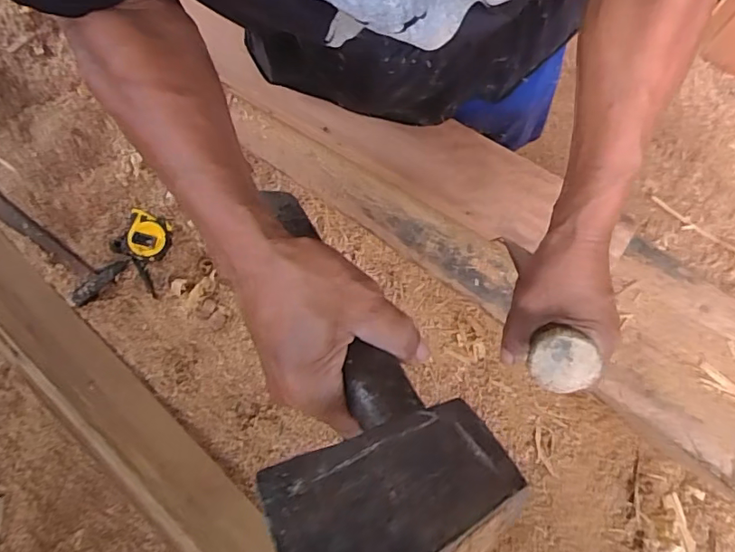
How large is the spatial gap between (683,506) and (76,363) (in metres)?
1.050

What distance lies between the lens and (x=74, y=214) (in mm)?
808

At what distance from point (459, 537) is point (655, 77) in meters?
0.320

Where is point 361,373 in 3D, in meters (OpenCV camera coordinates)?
(-0.003, 0.053, 0.292)

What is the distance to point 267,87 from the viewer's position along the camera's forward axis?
629 mm

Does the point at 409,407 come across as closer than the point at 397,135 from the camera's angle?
Yes

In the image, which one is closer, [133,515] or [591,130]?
[591,130]

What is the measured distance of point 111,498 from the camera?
0.741 m

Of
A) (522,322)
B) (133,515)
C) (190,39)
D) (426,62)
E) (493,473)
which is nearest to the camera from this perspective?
(493,473)

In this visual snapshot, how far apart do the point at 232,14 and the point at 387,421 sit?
27.7 centimetres

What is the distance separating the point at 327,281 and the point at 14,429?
659 mm

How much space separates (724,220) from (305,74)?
1.212 m

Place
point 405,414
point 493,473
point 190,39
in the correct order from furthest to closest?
point 190,39 > point 405,414 > point 493,473

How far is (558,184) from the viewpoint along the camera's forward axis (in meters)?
0.572

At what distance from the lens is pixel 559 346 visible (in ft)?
1.230

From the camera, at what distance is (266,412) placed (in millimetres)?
772

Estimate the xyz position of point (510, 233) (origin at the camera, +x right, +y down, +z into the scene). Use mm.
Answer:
(164, -51, 583)

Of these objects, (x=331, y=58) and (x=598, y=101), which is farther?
(x=331, y=58)

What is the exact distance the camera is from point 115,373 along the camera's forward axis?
0.762 meters

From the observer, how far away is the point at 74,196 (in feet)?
2.685

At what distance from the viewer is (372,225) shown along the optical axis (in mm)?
639

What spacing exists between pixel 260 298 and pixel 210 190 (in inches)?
2.85

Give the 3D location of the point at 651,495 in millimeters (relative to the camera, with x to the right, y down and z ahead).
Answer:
(501, 382, 934)
